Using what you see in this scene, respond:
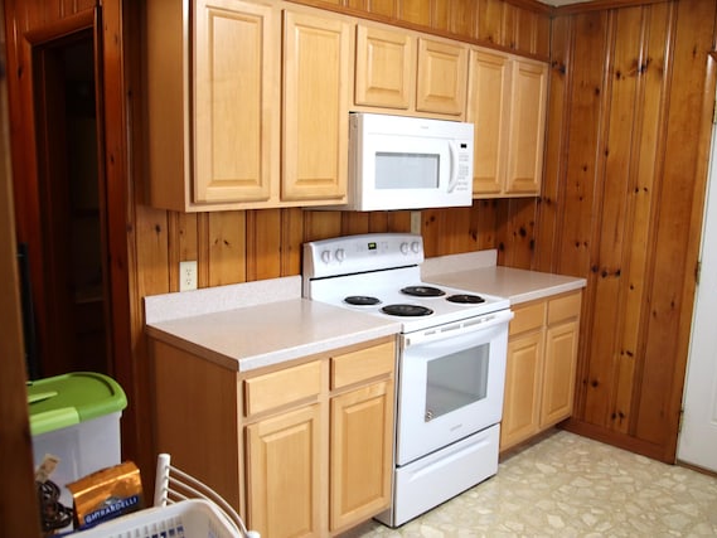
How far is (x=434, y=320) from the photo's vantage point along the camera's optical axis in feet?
8.77

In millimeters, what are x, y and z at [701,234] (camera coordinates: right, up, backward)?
(1684, 167, -3203)

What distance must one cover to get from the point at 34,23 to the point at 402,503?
2628 millimetres

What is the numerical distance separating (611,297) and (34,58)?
124 inches

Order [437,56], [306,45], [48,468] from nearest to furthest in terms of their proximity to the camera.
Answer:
[48,468]
[306,45]
[437,56]

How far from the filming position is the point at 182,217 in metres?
2.50

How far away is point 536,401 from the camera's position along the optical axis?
11.3 feet

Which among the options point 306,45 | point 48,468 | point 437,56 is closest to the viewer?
point 48,468

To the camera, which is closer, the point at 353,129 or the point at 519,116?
the point at 353,129

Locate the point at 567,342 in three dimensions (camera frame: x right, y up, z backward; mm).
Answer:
(1148, -401, -3589)

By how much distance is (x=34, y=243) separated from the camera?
3212 mm

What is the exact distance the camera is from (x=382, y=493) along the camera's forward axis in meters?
2.65

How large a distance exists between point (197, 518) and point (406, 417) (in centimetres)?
145

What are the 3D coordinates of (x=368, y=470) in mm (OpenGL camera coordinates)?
(40, -792, -2580)

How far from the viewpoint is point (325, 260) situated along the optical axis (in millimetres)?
2911

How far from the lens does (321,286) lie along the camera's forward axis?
292cm

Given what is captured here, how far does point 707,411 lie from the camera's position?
10.8 ft

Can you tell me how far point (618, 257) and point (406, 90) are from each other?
1.55 m

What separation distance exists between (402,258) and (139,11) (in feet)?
5.33

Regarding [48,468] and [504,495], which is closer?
[48,468]

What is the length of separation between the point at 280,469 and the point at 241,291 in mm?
773

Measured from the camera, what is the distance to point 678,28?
3.22 meters

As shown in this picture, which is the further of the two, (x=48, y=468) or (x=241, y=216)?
(x=241, y=216)
